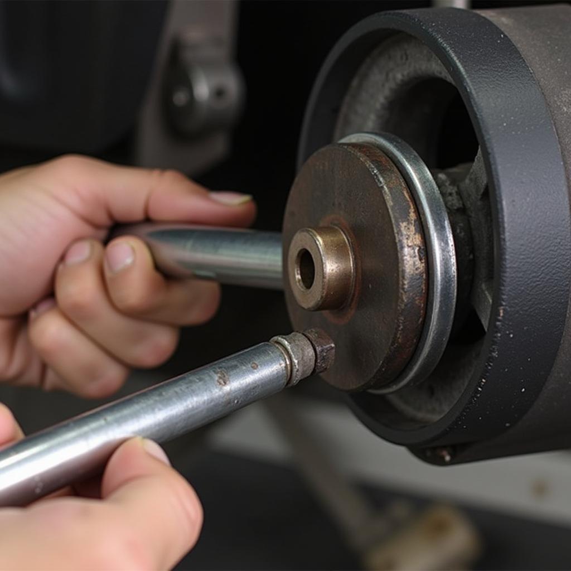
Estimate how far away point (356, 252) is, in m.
0.476
